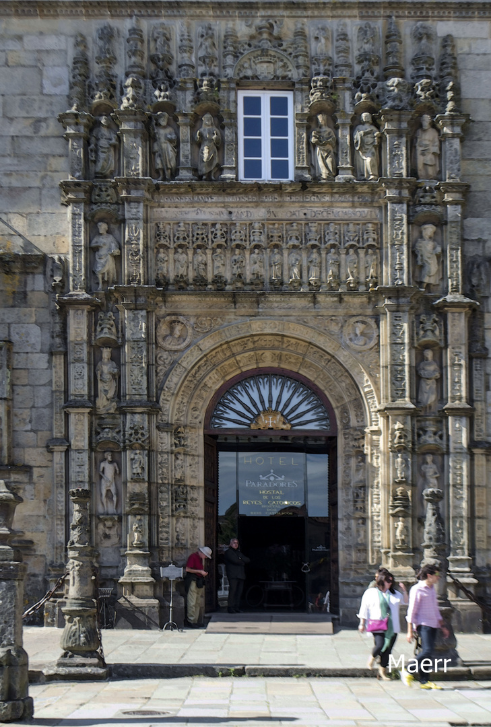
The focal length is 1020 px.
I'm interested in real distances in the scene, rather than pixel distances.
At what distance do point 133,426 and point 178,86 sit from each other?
6238 millimetres

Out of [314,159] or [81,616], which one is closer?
[81,616]

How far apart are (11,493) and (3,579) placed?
3.13 feet

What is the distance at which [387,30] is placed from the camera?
61.4 ft

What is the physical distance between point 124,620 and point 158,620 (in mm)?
568

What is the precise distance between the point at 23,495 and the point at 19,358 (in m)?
2.40

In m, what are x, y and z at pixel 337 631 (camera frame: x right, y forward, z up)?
(1.50, 16.69, -4.38)

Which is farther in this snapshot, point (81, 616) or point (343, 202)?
point (343, 202)

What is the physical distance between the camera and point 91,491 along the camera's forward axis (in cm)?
1762

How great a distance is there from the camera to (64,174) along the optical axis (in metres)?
18.5

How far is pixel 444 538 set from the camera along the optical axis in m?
13.6

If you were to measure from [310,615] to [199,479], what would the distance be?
3.11m

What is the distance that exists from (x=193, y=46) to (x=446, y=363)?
7.40 m

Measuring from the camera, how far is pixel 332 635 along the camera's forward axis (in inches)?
631

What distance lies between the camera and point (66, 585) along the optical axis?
16.7 metres

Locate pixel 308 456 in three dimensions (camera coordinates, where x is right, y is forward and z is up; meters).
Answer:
(1.18, 19.16, -1.74)

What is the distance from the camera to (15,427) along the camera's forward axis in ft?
58.6

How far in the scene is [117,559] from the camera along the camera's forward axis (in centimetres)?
1747

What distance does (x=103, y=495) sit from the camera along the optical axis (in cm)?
1756

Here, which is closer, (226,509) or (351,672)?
(351,672)

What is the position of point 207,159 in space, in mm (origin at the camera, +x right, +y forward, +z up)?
(-676, 18266, 3652)
